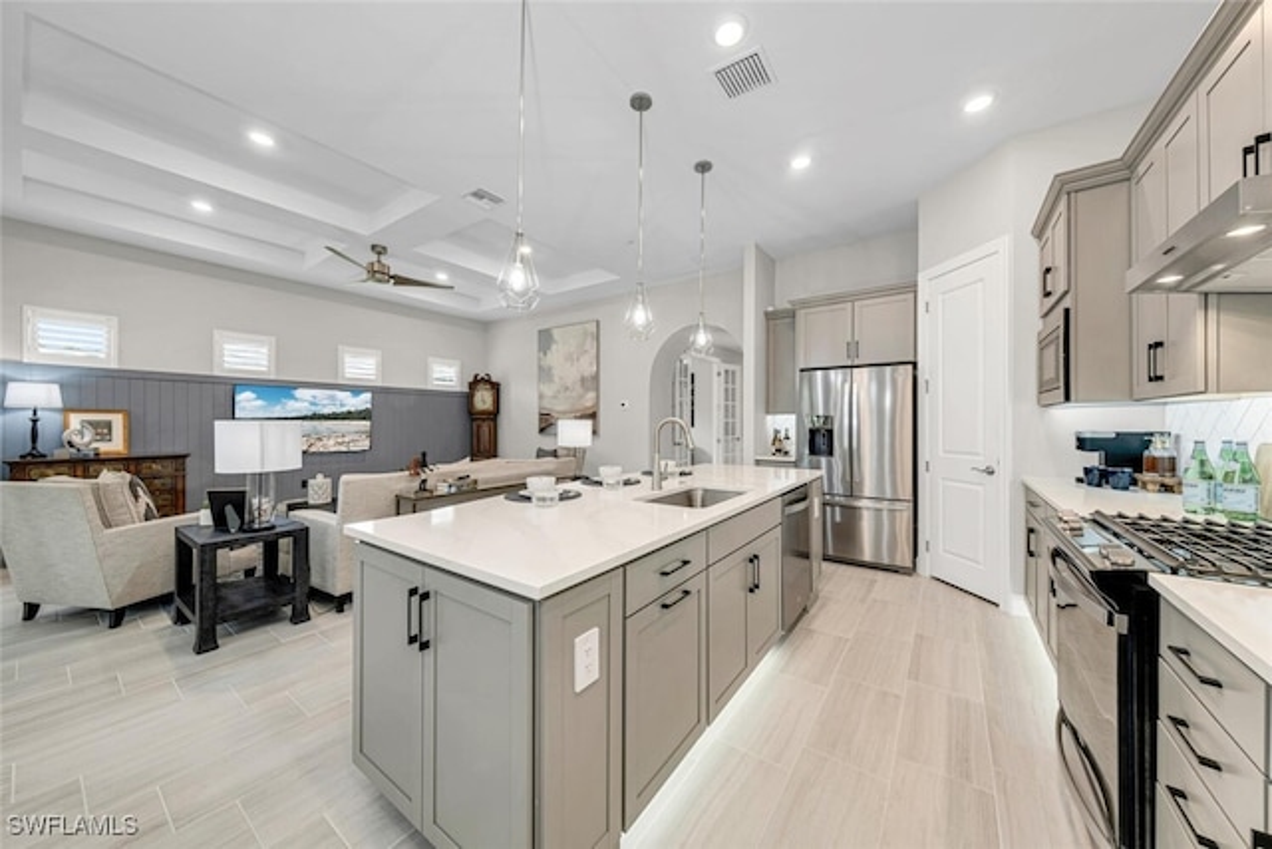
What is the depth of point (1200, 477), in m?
1.771
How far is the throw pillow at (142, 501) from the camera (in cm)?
323.6
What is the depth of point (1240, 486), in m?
1.617
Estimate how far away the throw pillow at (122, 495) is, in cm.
285.9
